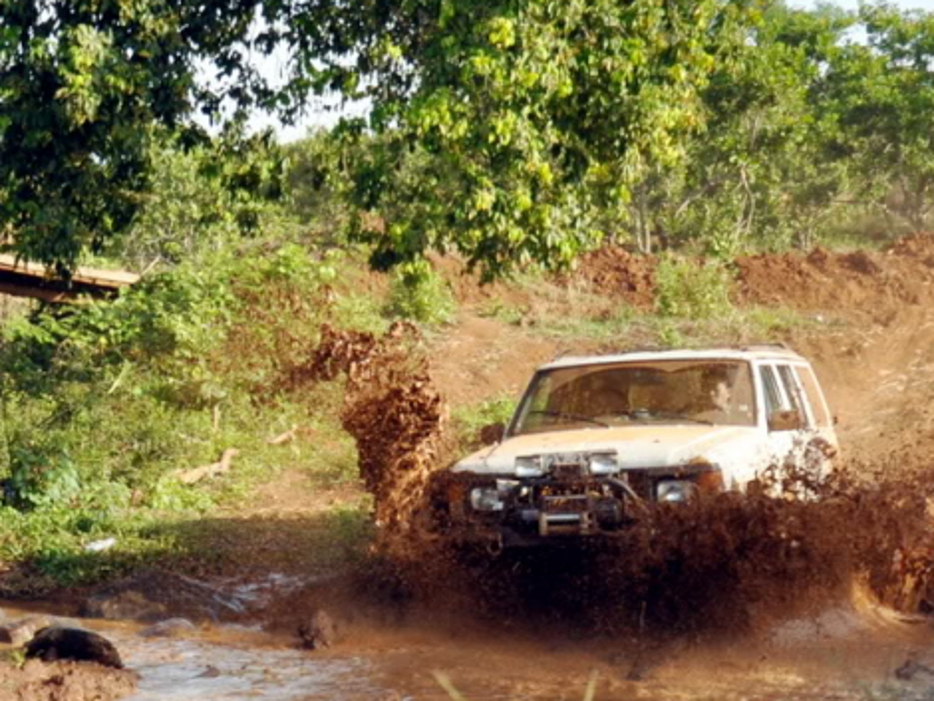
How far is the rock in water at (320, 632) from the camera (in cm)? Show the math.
Endpoints: (317, 609), (317, 650)
Actual size ≈ 27.8 cm
Size in the image = 650 − 609 = 41 px
Focal length ≈ 1490 px
Distance = focal length × actual size ÷ size in the image = 1490 × 27.8 ÷ 41 = 1010.3 cm
